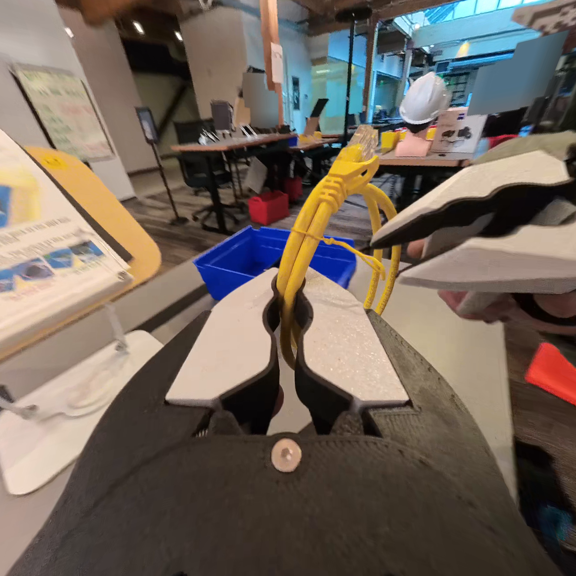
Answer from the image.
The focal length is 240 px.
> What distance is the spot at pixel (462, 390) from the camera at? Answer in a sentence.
The camera is 340 mm from the spot at pixel (462, 390).
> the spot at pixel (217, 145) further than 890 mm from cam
yep
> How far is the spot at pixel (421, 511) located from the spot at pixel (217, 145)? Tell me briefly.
roughly 2522 mm
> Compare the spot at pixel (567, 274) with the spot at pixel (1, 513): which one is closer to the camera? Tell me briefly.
Closer: the spot at pixel (567, 274)
